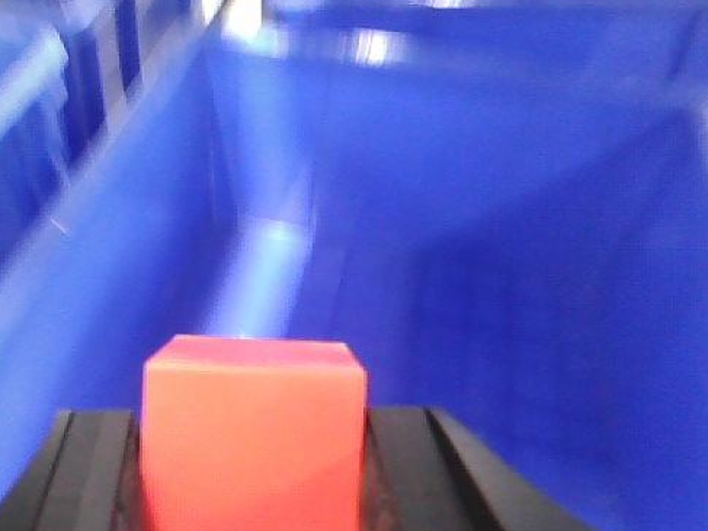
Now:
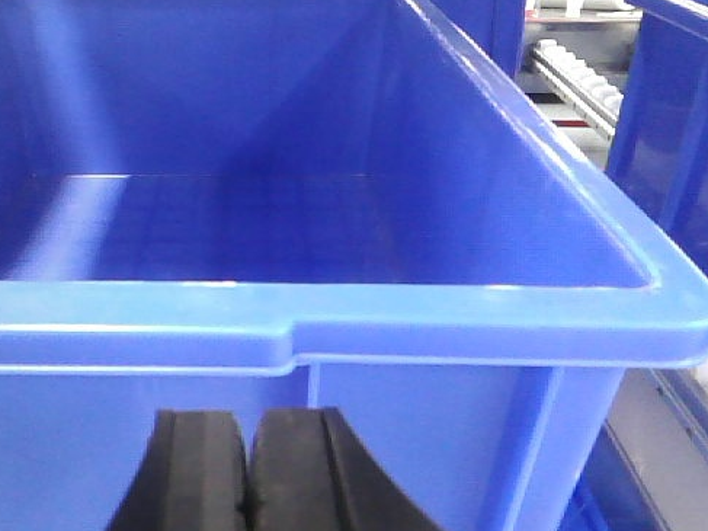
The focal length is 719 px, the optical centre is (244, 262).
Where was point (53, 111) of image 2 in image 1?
[246, 167]
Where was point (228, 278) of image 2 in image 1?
hidden
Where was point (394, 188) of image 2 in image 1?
[630, 373]
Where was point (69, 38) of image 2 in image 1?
[277, 102]
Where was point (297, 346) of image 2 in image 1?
out of view
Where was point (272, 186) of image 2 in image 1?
[474, 292]
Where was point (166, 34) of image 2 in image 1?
[389, 114]
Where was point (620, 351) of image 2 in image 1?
out of view
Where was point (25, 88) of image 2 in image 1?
[221, 141]
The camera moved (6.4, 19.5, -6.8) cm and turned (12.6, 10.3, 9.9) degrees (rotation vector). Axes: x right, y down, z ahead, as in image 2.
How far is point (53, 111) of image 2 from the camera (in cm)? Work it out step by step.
Same point in image 1: (246, 167)
Lens distortion: small
Without the rotation = (246, 167) rotated by (-12.6, -10.3, -9.9) degrees = (113, 338)
Shift in y = 338 - 111 = 227 px
Pixels from centre = 338 - 262 = 76 px
Depth = (focal length * move down - pixels from centre * move ahead) / shift = (719 * 19.5 - 76 * (-6.8)) / 227 = (14020.5 - (-516.8)) / 227 = 14537.3 / 227 = 64.0 cm
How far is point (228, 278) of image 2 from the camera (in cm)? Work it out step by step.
Same point in image 1: hidden, so can't triangulate
Estimated depth ≈ 51.3 cm
